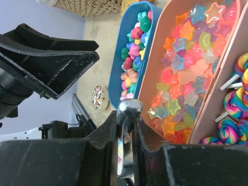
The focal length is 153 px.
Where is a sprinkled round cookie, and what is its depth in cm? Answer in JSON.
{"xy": [98, 97], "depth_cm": 40.4}
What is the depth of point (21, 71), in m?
0.198
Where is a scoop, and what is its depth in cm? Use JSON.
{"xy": [129, 110], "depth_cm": 9.2}
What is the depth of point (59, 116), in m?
0.786
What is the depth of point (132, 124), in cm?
10.8
